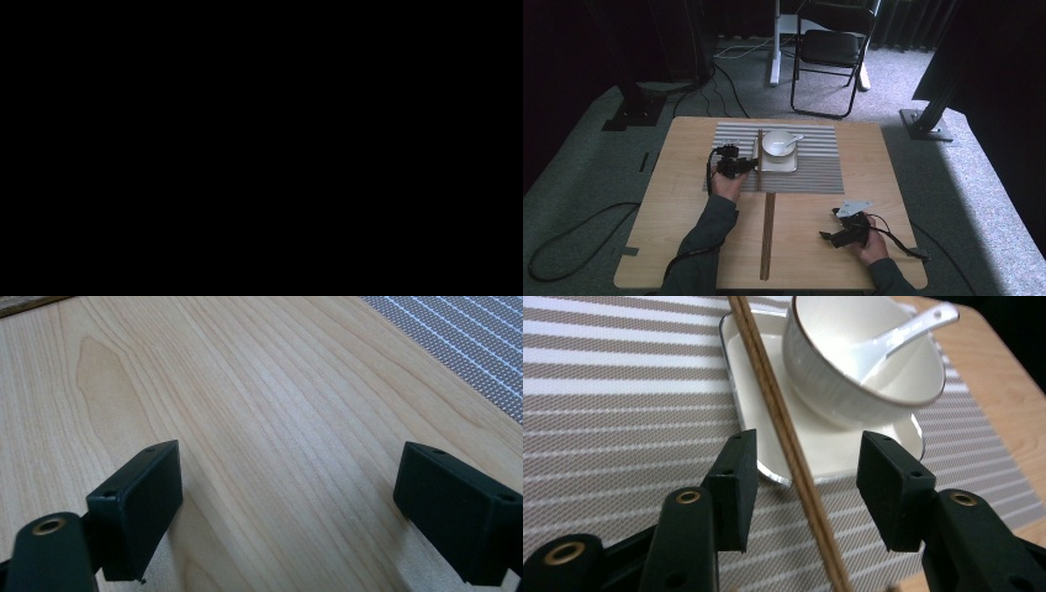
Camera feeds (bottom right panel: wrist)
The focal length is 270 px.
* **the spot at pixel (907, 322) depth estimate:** 198 millimetres.
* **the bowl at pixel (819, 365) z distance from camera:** 147 millimetres.
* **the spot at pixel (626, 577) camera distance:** 60 millimetres.
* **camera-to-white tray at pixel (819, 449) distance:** 196 millimetres.
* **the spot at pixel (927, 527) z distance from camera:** 77 millimetres.
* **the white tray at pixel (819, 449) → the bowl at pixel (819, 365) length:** 68 millimetres.
